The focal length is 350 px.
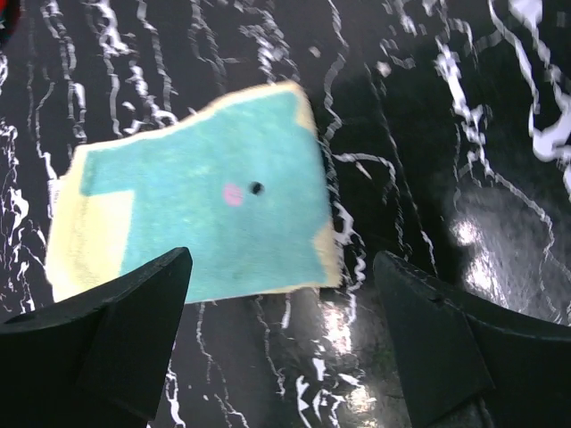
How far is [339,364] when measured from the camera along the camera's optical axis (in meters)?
0.218

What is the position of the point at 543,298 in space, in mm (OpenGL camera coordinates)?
(135, -43, -180)

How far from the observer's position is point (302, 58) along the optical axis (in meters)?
0.238

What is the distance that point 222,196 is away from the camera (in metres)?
0.236

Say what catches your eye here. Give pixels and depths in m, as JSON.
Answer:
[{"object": "yellow towel", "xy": [196, 201], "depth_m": 0.245}]

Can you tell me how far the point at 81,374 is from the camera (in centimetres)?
7.3

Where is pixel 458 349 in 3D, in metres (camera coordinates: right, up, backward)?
(0.040, -0.031, -0.081)

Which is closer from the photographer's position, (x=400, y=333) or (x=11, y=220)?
(x=400, y=333)

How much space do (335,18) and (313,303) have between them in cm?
19.0

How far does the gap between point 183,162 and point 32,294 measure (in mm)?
217

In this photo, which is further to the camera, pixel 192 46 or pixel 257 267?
pixel 192 46

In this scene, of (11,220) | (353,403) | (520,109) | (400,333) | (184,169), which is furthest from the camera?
(11,220)

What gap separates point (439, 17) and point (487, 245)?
0.452 ft

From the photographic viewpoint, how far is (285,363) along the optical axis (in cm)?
23.2

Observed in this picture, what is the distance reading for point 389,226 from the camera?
0.211m

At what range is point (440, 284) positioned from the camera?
106 mm

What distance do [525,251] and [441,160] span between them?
0.216 feet

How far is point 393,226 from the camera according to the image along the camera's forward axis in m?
0.210
